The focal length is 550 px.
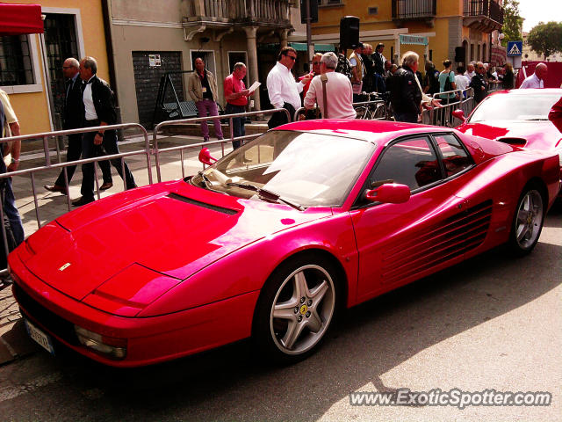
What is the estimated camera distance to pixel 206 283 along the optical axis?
283 cm

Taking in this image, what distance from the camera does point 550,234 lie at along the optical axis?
5.84 meters

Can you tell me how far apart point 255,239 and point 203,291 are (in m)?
0.47

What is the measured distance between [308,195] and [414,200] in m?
0.83

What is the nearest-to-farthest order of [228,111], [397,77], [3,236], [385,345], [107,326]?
[107,326], [385,345], [3,236], [397,77], [228,111]

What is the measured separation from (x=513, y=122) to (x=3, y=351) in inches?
265

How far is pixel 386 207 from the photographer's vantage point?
3.75 metres

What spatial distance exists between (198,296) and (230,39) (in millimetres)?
18151

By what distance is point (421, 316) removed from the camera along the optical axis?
3.96 meters

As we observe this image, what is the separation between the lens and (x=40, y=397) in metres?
3.04

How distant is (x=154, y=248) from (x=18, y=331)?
1450 mm

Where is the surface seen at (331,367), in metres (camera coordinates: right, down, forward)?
(0.30, 0.93, 3.29)

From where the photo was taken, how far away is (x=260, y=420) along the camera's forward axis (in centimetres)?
279

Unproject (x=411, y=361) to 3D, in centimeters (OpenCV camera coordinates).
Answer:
(79, 91, 334)

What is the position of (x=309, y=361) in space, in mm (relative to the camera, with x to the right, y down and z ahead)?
(173, 913, 3342)

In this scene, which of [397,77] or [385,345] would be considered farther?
[397,77]

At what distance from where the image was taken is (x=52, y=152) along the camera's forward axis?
12.7 m

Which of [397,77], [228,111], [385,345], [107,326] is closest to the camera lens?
[107,326]

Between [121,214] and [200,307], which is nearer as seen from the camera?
[200,307]

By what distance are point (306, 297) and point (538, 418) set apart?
1369mm

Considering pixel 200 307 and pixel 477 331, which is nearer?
pixel 200 307

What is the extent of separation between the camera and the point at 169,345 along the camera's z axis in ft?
8.86

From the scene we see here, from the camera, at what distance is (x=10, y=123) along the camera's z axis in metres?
5.47
